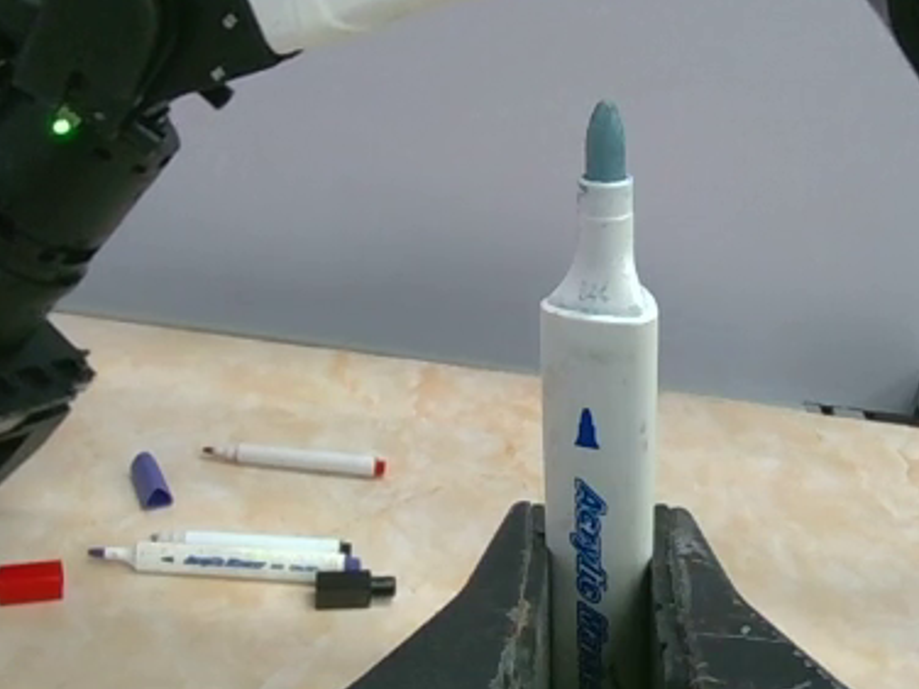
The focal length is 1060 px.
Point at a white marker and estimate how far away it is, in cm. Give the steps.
Pixel: (597, 311)
Edge pixels: (546, 504), (651, 504)
Size in pixels = 651 - 546 = 105 px
Physical size ≈ 1.2 cm
Depth = focal length · physical size / size in pixels = 1060 · 1.2 / 105 = 12.1 cm
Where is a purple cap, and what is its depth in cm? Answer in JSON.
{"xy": [150, 489], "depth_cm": 47.9}
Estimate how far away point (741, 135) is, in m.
0.647
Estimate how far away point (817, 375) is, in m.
0.736
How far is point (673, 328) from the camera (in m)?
0.713
